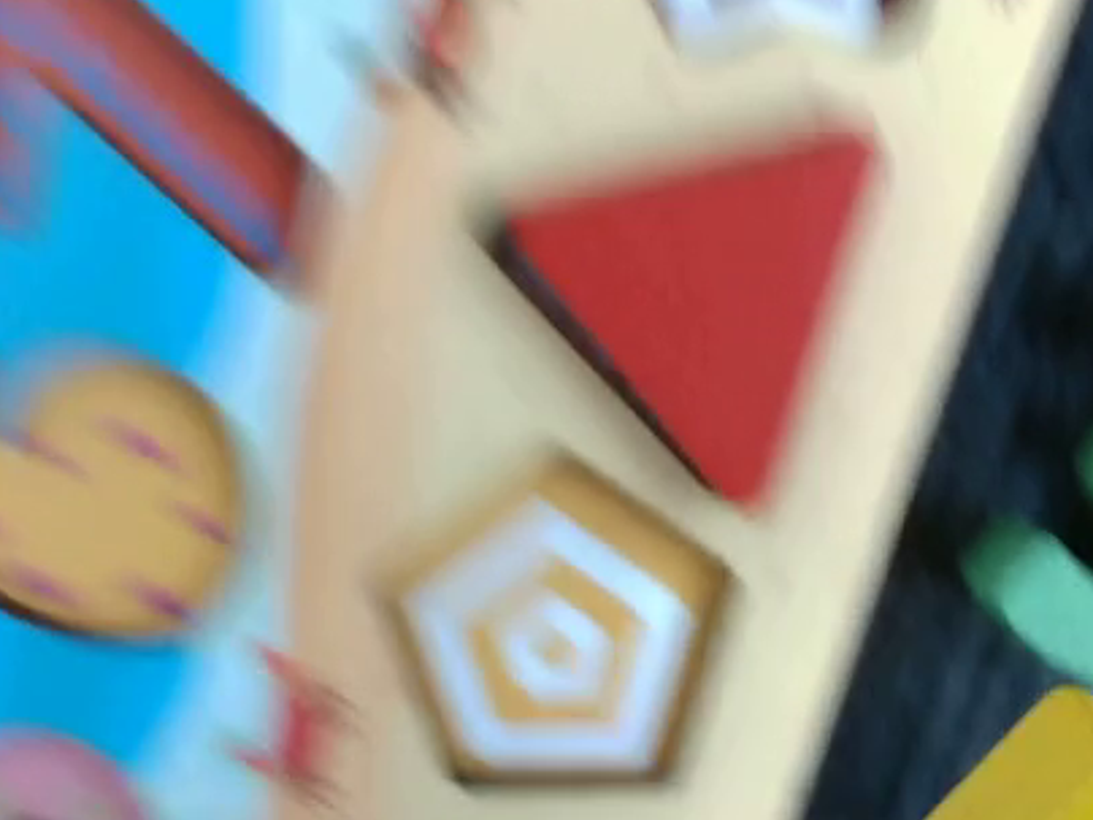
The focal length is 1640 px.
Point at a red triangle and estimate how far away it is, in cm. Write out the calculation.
Pixel: (712, 277)
Endpoints: (505, 222), (820, 327)
Apparent size = √((820 − 505)² + (327 − 222)²) = 332 px
Actual size ≈ 3.1 cm
Depth = focal length × actual size ÷ apparent size = 1640 × 3.1 ÷ 332 = 15.3 cm
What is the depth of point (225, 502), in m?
0.16
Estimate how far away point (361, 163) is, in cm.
15.5
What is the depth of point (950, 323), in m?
0.16
